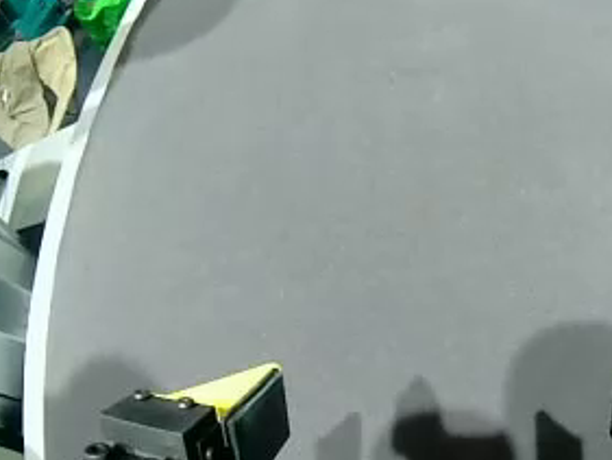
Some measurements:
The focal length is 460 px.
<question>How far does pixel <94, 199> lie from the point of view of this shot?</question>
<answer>36.8 centimetres</answer>
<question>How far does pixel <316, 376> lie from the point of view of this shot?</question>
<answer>23.5 centimetres</answer>
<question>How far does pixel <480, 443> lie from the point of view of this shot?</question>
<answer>19.0 centimetres</answer>
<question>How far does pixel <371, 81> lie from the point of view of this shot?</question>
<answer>30.6 centimetres</answer>
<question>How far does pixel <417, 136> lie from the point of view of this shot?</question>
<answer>27.3 centimetres</answer>
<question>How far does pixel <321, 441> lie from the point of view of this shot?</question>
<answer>22.0 centimetres</answer>
